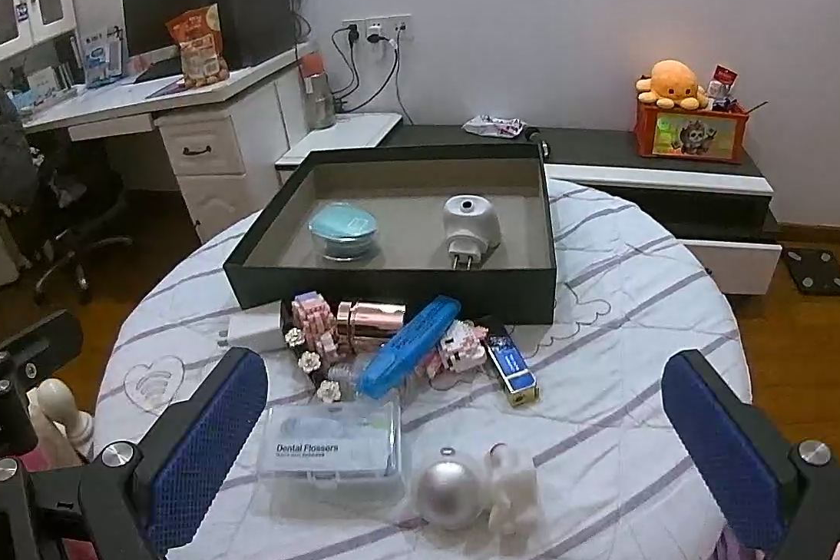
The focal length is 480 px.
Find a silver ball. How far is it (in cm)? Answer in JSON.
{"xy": [451, 482], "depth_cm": 22.2}
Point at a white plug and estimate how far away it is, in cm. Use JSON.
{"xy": [471, 222], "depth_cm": 41.7}
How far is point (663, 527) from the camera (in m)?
0.208
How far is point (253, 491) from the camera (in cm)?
24.5
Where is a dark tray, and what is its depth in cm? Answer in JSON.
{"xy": [403, 187], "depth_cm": 56.7}
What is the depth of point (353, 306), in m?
0.345
